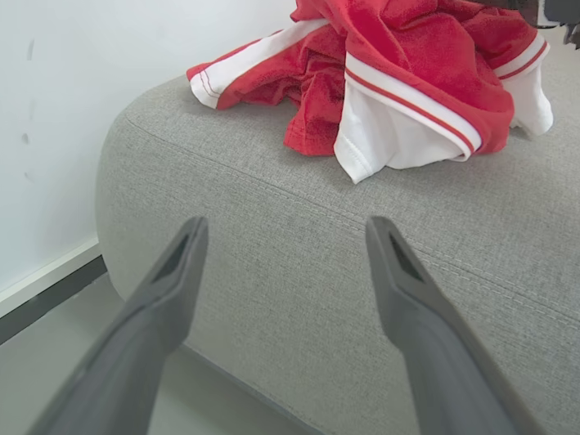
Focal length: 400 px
Q1. So how far is the surface at <69, 152> from the surface at <159, 100>?
A1. 20.5 cm

Q2. From where this photo was taken, how far away is the surface at <397, 64>?
A2. 27.6 cm

Q3. Tell me if the surface at <528, 266> is nearer to the camera than 50 cm.
A3. Yes

Q4. Which object has the greater depth, the surface at <159, 100> or the surface at <468, 288>?
A4. The surface at <159, 100>

Q5. Which of the surface at <242, 86> and the surface at <69, 152> is the camera farther from?
A5. The surface at <69, 152>

Q6. Estimate the camera's range to the surface at <184, 94>.
A6. 37.8 cm

Q7. How far are the surface at <528, 266> and the surface at <397, 64> from each other?
A7. 16.4 cm

